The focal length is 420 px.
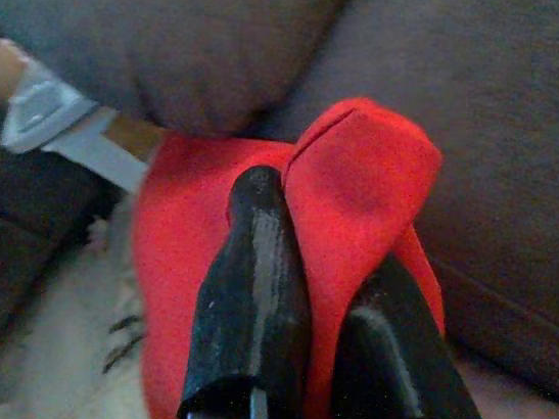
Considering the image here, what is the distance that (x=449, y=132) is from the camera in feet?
0.58

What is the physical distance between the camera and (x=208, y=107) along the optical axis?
0.24 m

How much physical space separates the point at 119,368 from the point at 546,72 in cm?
88.0

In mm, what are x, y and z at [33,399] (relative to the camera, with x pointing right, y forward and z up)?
(-548, 920, -421)

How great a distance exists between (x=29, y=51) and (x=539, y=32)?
28.5 centimetres

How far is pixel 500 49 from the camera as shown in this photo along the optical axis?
0.17 m

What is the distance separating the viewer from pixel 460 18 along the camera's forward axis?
18.5cm

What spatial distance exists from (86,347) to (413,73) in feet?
3.06

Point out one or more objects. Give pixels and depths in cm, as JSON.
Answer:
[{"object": "red cloth", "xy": [351, 184], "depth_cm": 6.5}]

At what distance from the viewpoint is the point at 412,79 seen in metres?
0.19

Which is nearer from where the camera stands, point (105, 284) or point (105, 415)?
point (105, 415)

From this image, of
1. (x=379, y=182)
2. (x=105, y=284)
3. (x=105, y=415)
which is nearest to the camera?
(x=379, y=182)

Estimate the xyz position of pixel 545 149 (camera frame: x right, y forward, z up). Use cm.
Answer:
(9.7, 15.2, 2.2)

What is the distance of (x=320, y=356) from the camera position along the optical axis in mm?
59

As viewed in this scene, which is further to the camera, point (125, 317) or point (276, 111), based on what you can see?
point (125, 317)

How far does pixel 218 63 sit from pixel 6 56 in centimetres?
86.7

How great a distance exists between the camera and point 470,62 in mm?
177

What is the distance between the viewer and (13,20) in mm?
244
